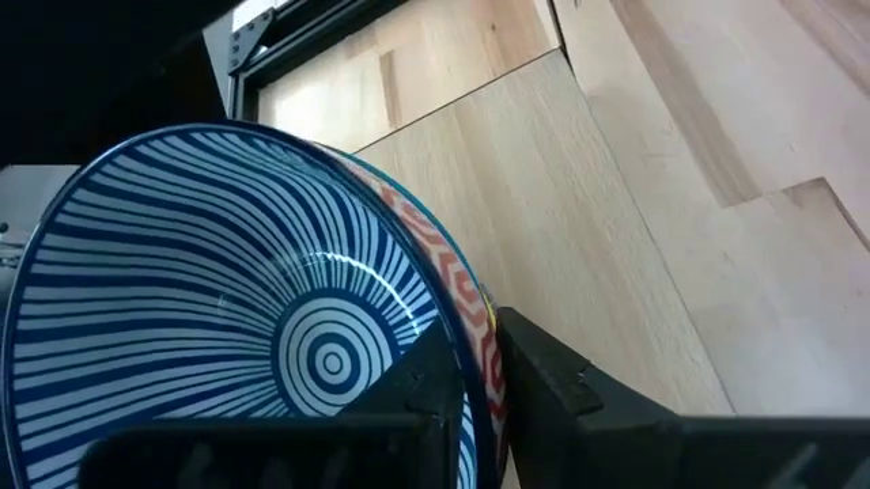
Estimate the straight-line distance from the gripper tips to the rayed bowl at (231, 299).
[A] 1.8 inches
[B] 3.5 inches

[B] 3.5 inches

